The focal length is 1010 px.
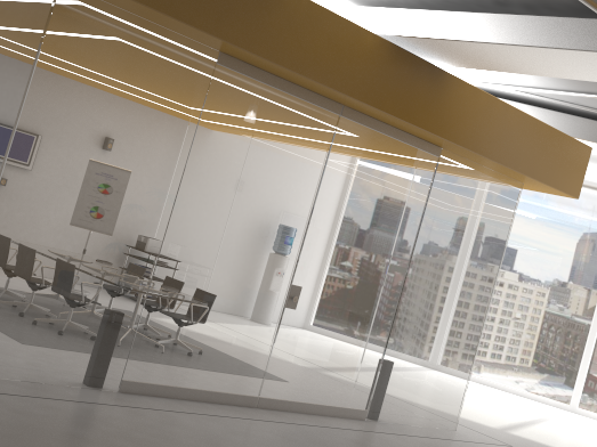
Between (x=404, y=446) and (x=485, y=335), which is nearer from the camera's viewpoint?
(x=404, y=446)

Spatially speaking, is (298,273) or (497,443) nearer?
(298,273)

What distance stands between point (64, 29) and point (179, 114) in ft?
4.52

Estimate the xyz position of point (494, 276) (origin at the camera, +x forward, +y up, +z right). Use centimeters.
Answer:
(1290, -68, 252)

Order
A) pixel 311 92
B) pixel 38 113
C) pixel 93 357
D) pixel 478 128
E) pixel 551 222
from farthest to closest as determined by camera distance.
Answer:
pixel 551 222 → pixel 478 128 → pixel 311 92 → pixel 93 357 → pixel 38 113

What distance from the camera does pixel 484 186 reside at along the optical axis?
12.4 metres

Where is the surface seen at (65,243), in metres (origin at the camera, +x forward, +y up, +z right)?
(8.78, -0.17, -1.99)

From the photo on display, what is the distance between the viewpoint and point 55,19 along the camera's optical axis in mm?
8339

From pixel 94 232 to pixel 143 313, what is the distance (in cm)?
97

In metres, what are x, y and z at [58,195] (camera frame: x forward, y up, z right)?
(8.66, 0.24, -2.02)

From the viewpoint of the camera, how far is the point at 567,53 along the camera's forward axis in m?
8.73

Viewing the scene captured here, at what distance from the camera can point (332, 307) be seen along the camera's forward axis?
36.3ft

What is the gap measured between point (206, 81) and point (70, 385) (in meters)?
3.00

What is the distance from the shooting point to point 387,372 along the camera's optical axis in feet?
38.9

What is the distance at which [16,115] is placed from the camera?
829 cm

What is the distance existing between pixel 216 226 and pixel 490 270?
175 inches

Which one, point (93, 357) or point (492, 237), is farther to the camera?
point (492, 237)

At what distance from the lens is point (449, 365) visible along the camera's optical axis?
12591 millimetres

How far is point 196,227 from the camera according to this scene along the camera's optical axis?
9.68 meters

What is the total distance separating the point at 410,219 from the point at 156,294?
3.44 metres

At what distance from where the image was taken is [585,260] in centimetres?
1983

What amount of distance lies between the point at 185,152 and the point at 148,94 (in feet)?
2.23

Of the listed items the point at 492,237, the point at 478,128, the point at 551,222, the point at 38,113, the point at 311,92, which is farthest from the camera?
the point at 551,222
